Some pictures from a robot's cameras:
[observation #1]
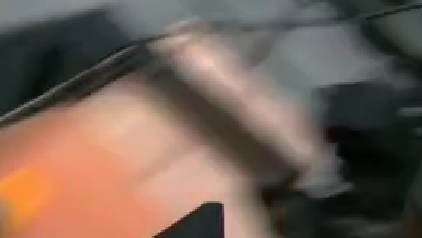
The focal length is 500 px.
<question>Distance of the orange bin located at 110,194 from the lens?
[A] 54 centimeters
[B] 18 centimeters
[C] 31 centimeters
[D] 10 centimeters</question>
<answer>A</answer>
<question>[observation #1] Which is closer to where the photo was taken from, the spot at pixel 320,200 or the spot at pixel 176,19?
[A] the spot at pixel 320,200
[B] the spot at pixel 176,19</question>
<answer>A</answer>
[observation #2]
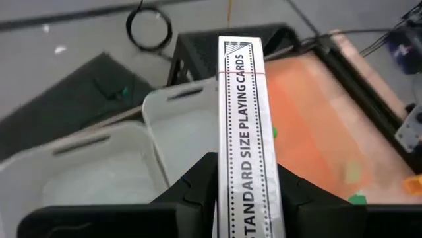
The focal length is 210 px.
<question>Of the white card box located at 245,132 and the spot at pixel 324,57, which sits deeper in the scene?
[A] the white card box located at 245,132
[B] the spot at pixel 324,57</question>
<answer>B</answer>
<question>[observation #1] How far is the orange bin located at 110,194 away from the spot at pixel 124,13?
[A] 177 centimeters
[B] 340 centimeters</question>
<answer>A</answer>
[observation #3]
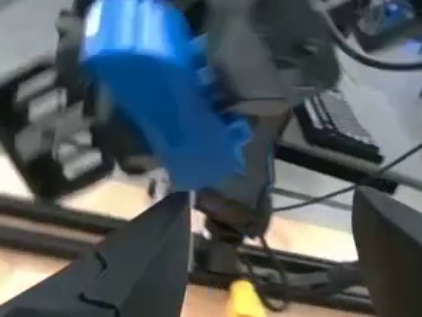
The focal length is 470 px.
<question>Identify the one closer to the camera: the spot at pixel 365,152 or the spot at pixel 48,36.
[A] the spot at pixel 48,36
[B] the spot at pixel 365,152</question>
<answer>B</answer>
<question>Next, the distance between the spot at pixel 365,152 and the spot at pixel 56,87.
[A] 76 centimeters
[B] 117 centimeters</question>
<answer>A</answer>
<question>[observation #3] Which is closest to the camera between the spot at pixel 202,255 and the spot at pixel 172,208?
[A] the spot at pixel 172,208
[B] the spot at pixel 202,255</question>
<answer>A</answer>
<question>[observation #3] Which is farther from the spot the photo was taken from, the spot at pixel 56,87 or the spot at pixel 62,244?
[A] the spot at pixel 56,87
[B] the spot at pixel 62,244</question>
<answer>B</answer>
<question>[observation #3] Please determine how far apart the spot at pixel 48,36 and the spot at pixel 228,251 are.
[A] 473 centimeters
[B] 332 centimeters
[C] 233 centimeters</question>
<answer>B</answer>
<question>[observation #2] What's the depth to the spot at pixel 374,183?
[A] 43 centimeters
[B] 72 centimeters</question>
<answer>A</answer>
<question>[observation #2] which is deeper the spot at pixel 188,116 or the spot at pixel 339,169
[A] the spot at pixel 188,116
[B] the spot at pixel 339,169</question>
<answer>B</answer>
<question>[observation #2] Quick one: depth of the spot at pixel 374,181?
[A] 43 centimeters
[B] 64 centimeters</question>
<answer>A</answer>
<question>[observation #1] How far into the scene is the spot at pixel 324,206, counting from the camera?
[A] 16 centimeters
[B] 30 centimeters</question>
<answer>B</answer>
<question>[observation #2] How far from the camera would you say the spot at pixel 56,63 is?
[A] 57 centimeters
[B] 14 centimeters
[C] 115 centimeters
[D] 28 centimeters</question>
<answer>C</answer>
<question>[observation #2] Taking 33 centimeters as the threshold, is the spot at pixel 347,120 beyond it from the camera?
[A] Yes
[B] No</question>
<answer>A</answer>
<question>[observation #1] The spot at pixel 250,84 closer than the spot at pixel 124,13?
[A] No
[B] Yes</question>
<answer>B</answer>
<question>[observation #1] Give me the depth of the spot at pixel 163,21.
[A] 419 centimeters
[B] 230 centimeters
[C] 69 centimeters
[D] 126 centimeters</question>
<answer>B</answer>
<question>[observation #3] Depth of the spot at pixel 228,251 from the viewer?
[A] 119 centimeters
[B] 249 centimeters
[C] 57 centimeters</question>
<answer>C</answer>
